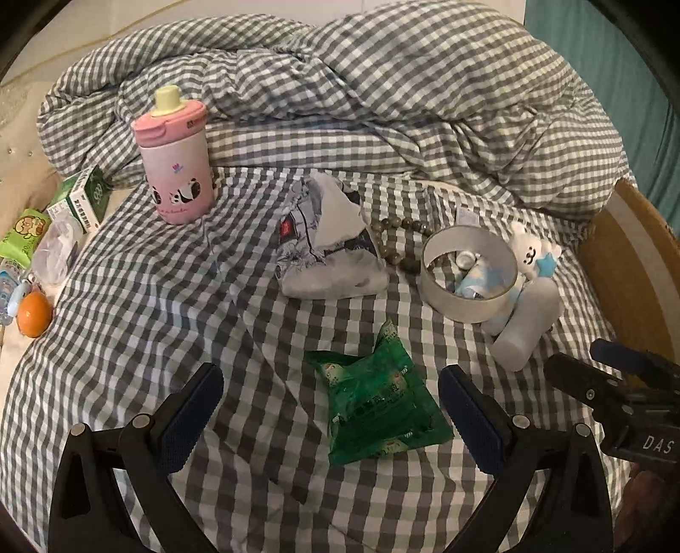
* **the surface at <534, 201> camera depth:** 29 cm
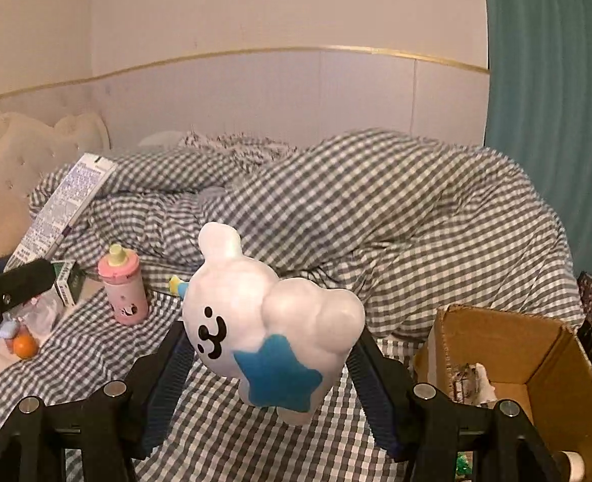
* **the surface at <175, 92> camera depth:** 134 cm
